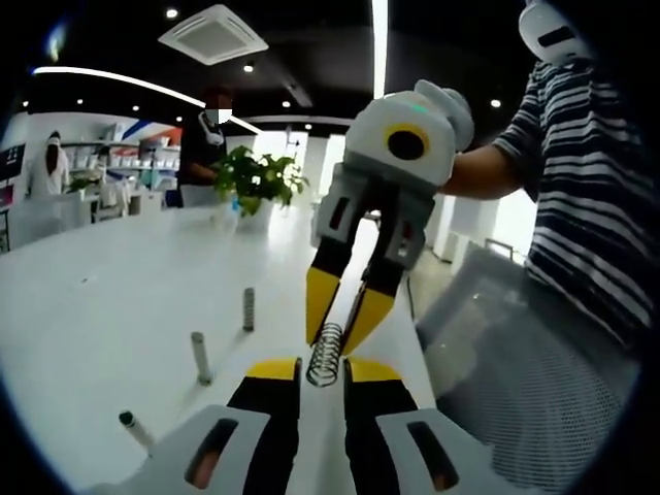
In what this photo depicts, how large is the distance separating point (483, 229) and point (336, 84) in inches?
154.97

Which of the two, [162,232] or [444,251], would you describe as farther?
[444,251]

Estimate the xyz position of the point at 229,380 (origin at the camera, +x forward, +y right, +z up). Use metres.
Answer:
(0.175, -0.097, -0.124)

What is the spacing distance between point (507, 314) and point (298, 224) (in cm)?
98.1

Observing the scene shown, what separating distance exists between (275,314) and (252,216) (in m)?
0.553

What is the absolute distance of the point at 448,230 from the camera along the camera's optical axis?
413.5cm

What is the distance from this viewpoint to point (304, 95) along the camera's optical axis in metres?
3.471

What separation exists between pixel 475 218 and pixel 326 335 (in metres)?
4.835

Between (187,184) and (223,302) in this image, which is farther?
(187,184)

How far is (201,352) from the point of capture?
151 millimetres

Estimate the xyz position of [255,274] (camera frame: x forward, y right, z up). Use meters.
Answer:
(0.428, -0.147, -0.041)

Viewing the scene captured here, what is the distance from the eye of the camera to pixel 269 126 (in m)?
4.859

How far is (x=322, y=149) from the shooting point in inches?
182.37

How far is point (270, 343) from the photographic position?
244 millimetres

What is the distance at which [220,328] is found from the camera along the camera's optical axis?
0.812 feet

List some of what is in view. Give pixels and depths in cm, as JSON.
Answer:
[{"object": "small steel spring", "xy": [327, 354], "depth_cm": 12.1}]

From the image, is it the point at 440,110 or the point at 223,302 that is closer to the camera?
the point at 440,110

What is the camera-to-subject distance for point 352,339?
0.127 meters
